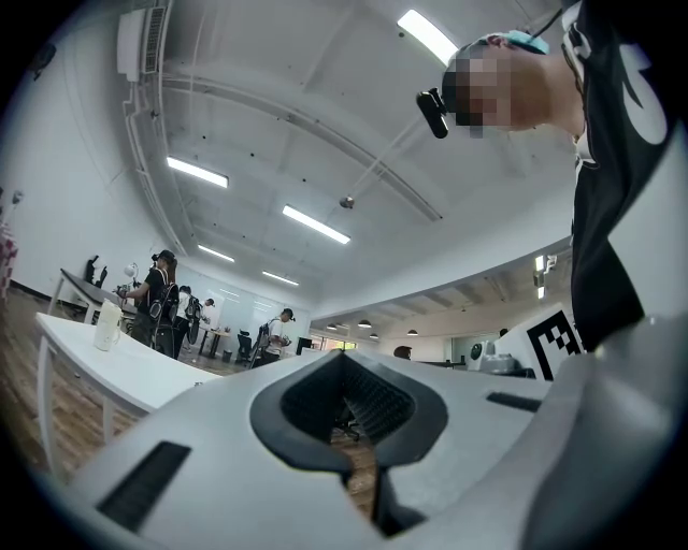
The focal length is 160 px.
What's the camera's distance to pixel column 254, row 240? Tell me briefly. The camera is 15 feet from pixel column 254, row 240.
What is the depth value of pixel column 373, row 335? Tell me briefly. Approximately 21 feet.
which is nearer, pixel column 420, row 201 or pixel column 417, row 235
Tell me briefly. Closer: pixel column 420, row 201
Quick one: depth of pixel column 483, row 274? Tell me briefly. It's roughly 6 feet from the lens.
